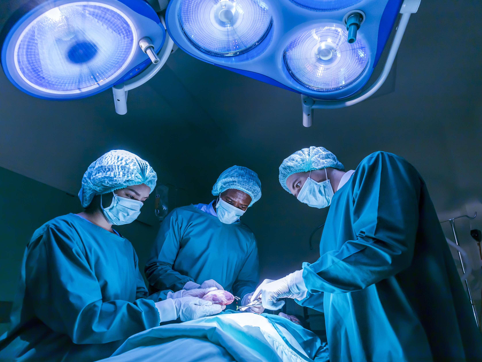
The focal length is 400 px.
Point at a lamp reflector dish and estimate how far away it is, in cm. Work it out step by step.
Pixel: (326, 58)
Endpoints: (283, 57), (368, 60)
Span in pixels = √((368 − 283)² + (60 − 57)²) = 85 px
True span ≈ 25.9 cm
Depth = focal length × true span / span in pixels = 400 × 25.9 / 85 = 121.9 cm
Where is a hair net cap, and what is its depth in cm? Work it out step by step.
Pixel: (115, 174)
Endpoints: (81, 185), (149, 165)
Span in pixels = √((149 − 81)² + (185 − 165)²) = 71 px
True span ≈ 28.1 cm
Depth = focal length × true span / span in pixels = 400 × 28.1 / 71 = 158.3 cm
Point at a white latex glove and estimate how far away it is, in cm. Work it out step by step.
Pixel: (280, 290)
Endpoints: (251, 300), (304, 282)
Span in pixels = √((304 − 251)² + (300 − 282)²) = 56 px
True span ≈ 18.8 cm
Depth = focal length × true span / span in pixels = 400 × 18.8 / 56 = 134.3 cm
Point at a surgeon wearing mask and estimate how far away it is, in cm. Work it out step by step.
Pixel: (210, 242)
Endpoints: (176, 289), (256, 174)
Span in pixels = √((256 − 176)² + (289 − 174)²) = 140 px
True span ≈ 71.4 cm
Depth = focal length × true span / span in pixels = 400 × 71.4 / 140 = 204.0 cm
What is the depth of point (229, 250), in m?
2.089
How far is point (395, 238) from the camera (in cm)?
108.3
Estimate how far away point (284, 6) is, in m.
1.075
